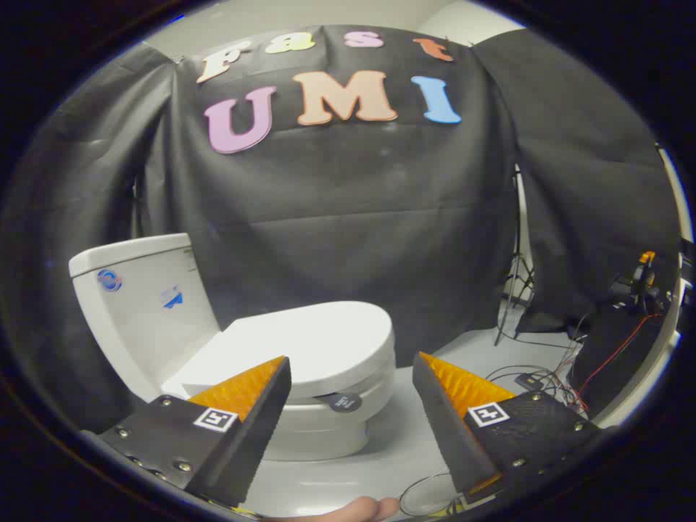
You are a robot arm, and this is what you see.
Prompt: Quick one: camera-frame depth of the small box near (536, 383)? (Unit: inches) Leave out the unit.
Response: 20.6

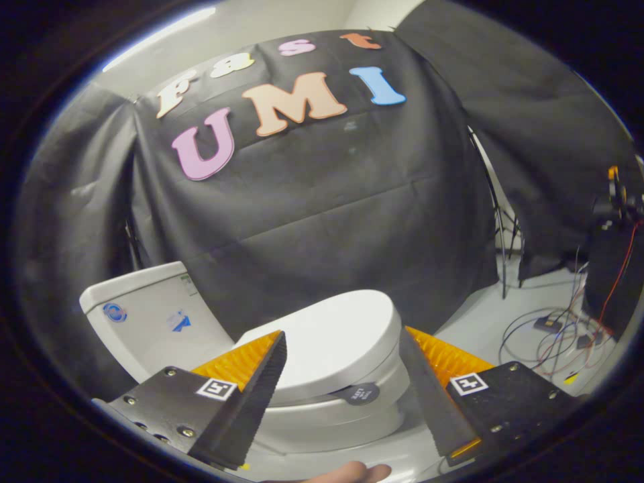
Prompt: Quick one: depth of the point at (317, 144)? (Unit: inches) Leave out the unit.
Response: 30.0

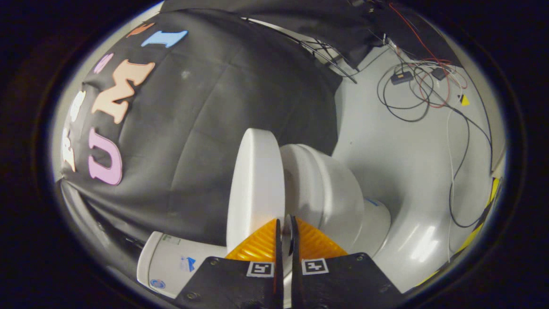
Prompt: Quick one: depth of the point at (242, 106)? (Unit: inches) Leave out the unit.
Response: 25.1

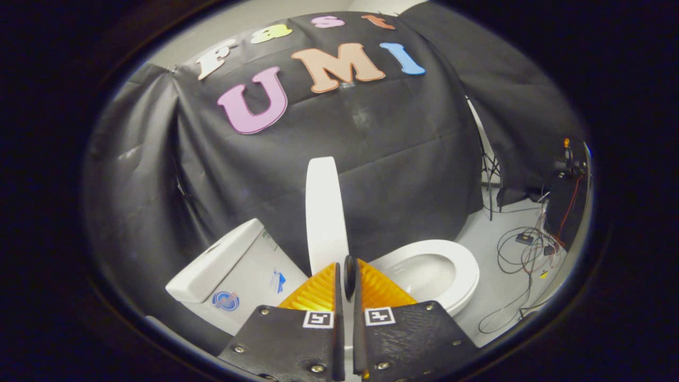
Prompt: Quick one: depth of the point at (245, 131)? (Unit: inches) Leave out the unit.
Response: 23.6

